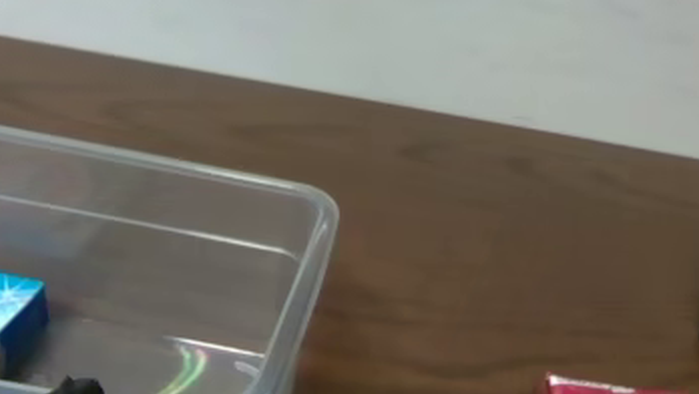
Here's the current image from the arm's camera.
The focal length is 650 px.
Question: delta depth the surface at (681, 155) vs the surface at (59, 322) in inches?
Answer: roughly 10.1 inches

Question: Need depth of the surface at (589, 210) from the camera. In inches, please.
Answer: roughly 19.1 inches

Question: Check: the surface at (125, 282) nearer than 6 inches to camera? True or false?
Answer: false

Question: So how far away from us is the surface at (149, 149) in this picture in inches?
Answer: roughly 19.3 inches

